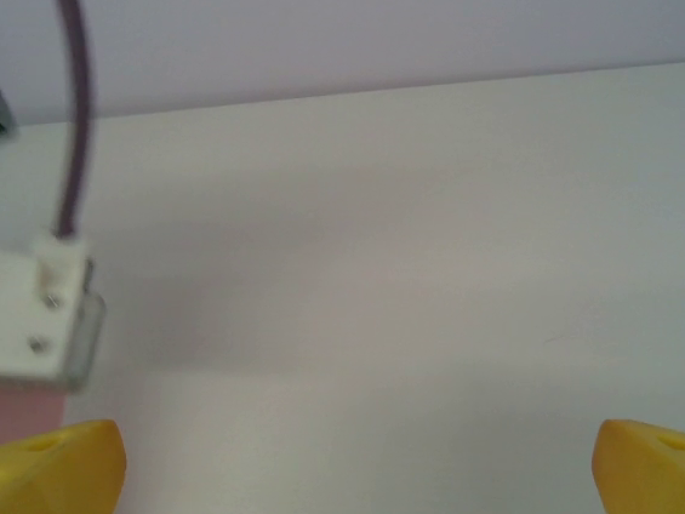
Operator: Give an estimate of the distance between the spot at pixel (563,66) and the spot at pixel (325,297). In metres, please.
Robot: 0.432 m.
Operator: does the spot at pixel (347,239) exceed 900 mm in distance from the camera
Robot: No.
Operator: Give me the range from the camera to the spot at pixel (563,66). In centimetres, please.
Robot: 56.3 cm.
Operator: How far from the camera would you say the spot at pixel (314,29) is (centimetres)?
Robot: 58.7 cm.
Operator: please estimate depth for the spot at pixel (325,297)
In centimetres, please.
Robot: 36.8 cm.
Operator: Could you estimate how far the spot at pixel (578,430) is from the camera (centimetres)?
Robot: 26.1 cm.
